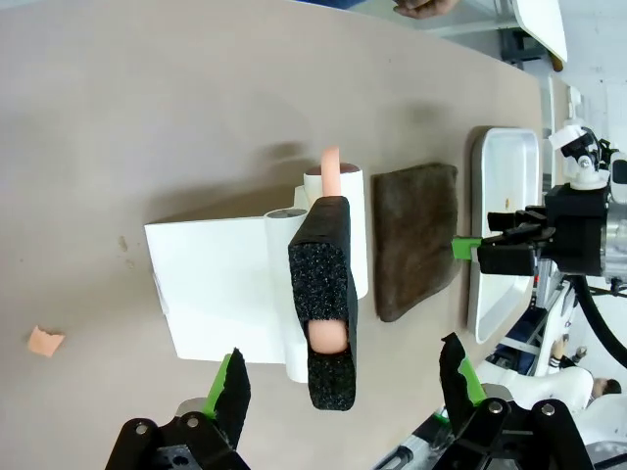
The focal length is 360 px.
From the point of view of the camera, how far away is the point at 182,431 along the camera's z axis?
8.7cm

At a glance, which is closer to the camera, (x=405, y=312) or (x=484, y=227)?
(x=405, y=312)

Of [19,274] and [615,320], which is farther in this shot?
[615,320]

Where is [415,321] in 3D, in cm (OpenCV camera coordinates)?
(13.6, 10.8, 44.8)

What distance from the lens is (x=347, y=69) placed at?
0.303m

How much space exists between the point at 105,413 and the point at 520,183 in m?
0.751

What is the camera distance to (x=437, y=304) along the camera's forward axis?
47.6 cm

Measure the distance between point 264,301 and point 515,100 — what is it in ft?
2.085

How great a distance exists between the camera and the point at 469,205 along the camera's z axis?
1.614 feet

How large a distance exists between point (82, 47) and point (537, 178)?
2.539 feet

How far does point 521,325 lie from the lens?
2.002 m

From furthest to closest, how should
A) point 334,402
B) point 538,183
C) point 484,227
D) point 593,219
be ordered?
point 538,183, point 484,227, point 593,219, point 334,402

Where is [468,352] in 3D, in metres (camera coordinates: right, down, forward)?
(0.291, 0.211, 0.598)

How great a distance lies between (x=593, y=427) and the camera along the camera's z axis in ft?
1.753

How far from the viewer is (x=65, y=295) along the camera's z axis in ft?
0.616

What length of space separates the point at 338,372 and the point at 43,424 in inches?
8.86

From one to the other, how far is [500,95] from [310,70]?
424 mm

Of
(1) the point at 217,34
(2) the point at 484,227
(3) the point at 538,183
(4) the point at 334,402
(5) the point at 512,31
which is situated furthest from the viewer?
(5) the point at 512,31

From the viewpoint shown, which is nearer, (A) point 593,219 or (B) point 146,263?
(B) point 146,263

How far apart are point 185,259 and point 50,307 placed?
3.91 inches

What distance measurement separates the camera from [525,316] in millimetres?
2074

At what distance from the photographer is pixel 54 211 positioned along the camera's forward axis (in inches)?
6.96

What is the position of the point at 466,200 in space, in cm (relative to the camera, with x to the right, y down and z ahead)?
(22.3, -5.8, 48.2)
